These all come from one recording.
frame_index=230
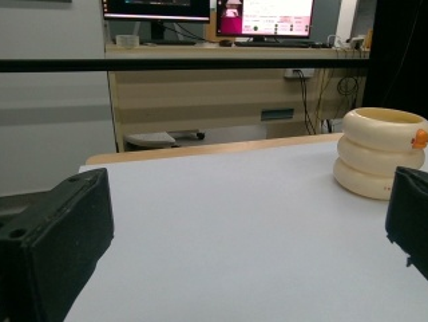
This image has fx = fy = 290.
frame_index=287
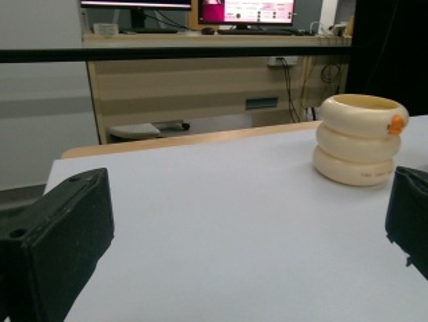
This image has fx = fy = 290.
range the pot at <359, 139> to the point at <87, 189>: 33.2 centimetres
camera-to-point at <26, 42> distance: 117.4 centimetres
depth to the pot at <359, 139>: 33.7 centimetres
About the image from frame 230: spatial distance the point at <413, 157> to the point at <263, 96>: 132.6 centimetres
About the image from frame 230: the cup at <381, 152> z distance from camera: 33.6 centimetres
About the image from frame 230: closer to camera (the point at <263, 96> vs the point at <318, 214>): the point at <318, 214>
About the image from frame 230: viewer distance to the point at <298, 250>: 27.3 centimetres
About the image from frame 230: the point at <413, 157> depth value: 33.2 centimetres
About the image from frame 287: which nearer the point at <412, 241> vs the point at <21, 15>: the point at <412, 241>
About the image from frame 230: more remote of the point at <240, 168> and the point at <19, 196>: the point at <19, 196>
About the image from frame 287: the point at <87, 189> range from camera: 7.7 centimetres
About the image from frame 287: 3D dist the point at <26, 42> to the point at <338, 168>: 132.4 centimetres
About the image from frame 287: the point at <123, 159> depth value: 42.7 centimetres
